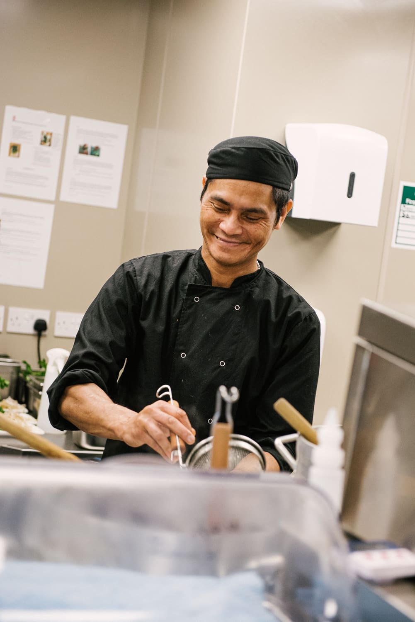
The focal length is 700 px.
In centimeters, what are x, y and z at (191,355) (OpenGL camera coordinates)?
(-4, -12, -182)

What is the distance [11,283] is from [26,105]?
82 cm

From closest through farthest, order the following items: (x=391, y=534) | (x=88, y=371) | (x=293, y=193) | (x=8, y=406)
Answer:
(x=391, y=534) → (x=88, y=371) → (x=293, y=193) → (x=8, y=406)

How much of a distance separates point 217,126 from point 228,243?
2.68 feet

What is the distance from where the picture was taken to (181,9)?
113 inches

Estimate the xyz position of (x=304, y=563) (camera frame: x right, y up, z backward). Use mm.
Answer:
(119, -310, -865)

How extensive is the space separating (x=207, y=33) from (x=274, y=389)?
4.80 ft

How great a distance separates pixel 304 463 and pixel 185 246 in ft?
5.04

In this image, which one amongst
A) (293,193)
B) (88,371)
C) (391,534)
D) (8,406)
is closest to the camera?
(391,534)

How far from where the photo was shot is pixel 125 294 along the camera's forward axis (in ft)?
5.98

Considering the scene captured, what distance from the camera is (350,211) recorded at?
7.76 ft

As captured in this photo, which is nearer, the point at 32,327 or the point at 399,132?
the point at 399,132

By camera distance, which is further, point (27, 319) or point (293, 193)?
point (27, 319)

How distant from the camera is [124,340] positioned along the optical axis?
1.77 m

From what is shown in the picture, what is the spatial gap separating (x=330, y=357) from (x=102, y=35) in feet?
6.14

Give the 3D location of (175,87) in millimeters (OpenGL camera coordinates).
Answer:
(-128, 908, -2855)

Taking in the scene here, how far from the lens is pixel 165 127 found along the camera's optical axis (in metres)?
2.93

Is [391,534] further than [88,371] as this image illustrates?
No

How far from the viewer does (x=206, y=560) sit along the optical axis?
84 cm

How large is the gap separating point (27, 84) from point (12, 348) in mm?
1217

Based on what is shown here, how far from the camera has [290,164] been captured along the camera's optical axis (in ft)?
5.77

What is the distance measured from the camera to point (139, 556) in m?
0.81

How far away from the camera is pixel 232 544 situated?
2.77 feet
